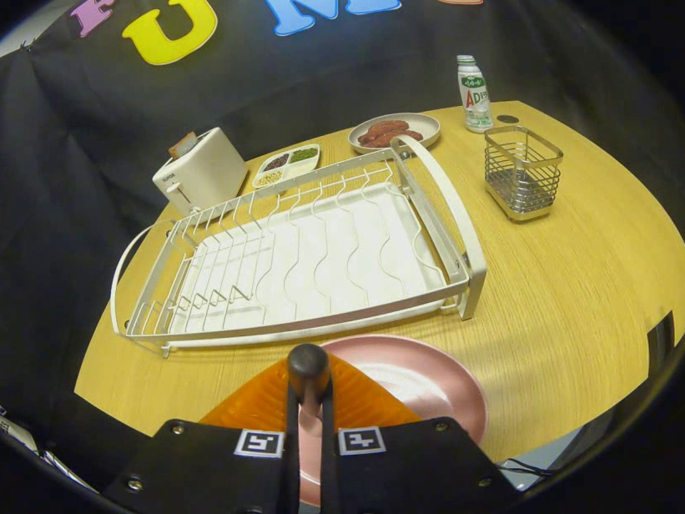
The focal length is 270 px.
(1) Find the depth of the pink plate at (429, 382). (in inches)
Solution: roughly 7.4 inches
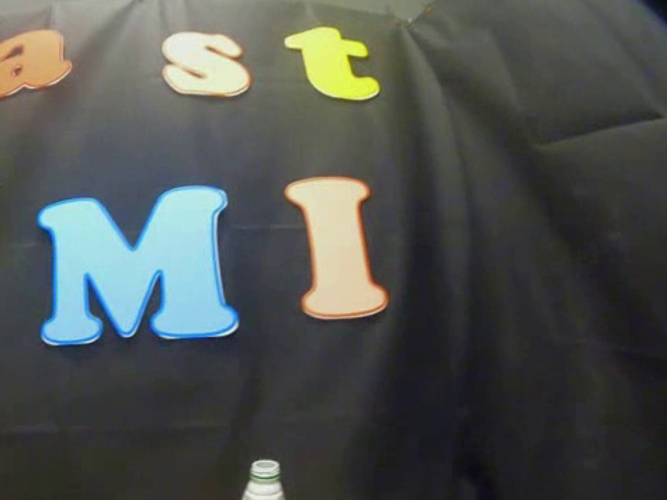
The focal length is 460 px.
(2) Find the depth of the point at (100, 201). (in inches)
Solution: roughly 28.7 inches
